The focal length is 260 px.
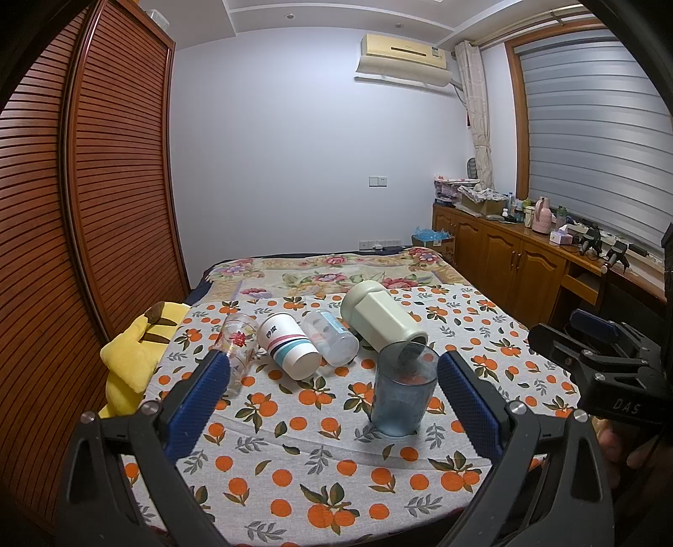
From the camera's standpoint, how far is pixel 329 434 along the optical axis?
260 millimetres

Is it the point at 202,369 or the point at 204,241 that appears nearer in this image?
the point at 202,369

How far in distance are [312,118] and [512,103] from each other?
5.838 ft

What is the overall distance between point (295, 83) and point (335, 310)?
2.179 meters

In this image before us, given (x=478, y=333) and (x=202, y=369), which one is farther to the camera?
(x=478, y=333)

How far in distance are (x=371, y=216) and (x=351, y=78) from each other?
1348 mm

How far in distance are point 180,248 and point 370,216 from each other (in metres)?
1.698

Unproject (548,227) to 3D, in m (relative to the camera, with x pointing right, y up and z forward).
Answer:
(1.413, 0.343, 1.248)

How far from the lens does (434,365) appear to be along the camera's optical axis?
9.13 inches

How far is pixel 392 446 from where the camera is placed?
0.241 metres

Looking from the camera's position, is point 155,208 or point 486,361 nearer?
point 486,361

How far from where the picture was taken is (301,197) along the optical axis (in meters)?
2.199

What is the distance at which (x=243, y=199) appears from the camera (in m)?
2.113

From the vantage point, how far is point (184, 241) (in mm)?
2146

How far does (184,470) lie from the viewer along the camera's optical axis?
18.9 cm

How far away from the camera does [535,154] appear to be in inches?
56.64

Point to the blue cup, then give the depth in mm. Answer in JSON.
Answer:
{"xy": [402, 388], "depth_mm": 215}

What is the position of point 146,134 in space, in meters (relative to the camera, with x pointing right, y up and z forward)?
(-0.843, 0.648, 0.782)
